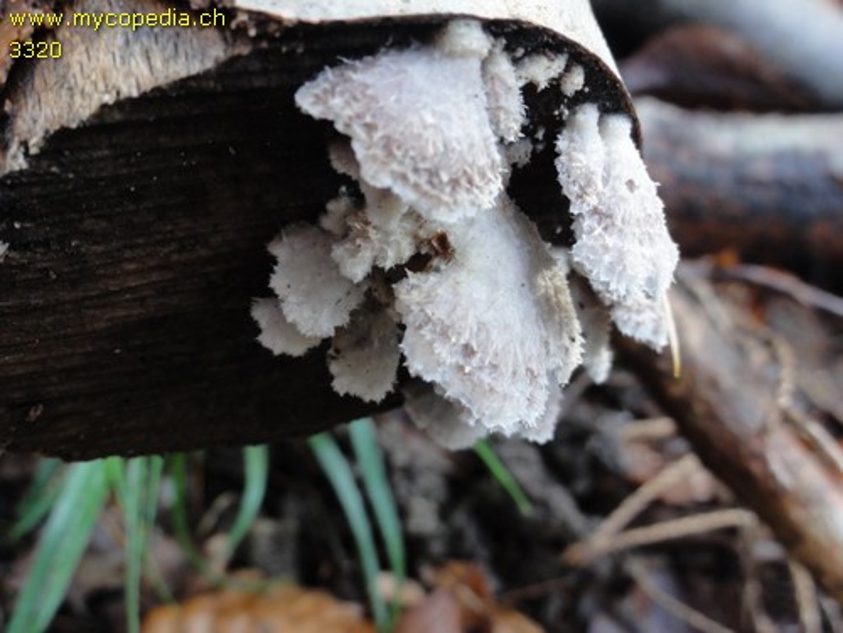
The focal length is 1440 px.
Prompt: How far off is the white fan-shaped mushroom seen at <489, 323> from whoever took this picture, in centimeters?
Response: ~12.8 cm.

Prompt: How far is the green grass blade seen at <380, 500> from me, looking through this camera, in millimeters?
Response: ~220 mm.

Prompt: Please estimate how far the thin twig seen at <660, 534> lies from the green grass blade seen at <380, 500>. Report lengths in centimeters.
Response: ~5.0 cm.

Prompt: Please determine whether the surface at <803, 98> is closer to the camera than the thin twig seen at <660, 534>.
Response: No.

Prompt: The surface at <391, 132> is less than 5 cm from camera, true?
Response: No.

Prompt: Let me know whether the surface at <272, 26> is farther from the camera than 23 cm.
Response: No.

